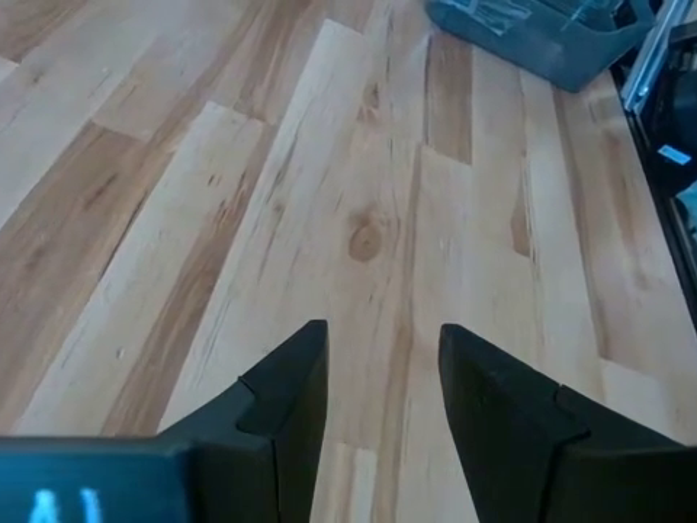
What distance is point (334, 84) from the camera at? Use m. 0.327
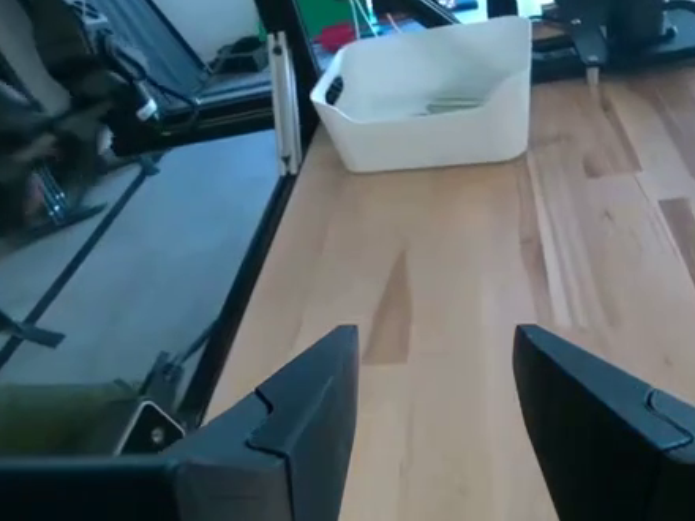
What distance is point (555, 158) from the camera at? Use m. 0.435
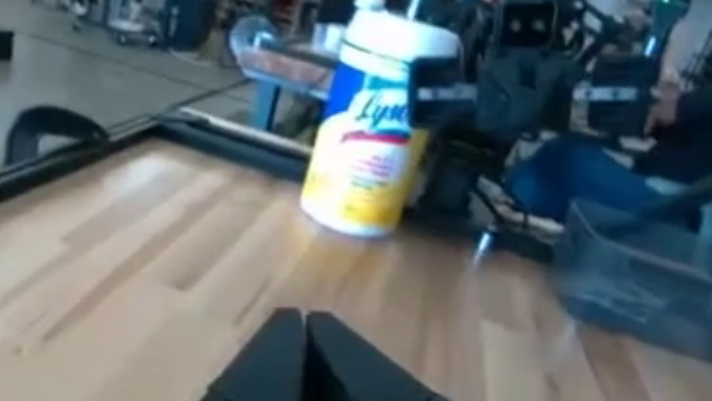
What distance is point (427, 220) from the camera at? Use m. 0.754
